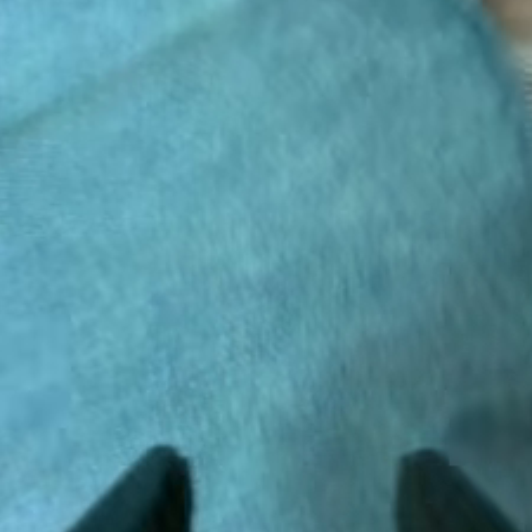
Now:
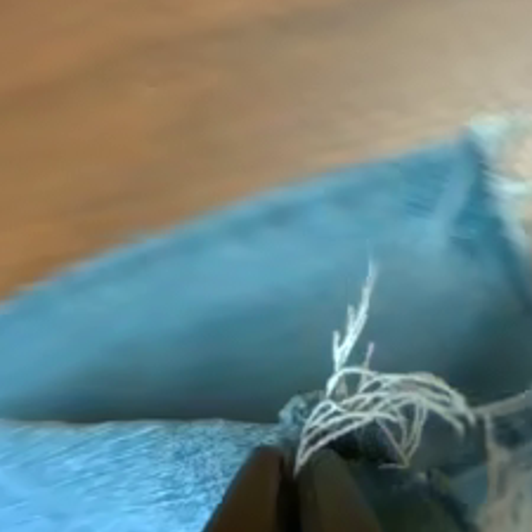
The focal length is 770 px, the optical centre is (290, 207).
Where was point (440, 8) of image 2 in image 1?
out of view
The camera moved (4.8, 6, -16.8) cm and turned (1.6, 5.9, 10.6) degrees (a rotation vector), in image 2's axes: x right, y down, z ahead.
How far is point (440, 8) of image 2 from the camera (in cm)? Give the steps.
Match in image 1: out of view, so can't triangulate
Estimated depth ~ 27.3 cm
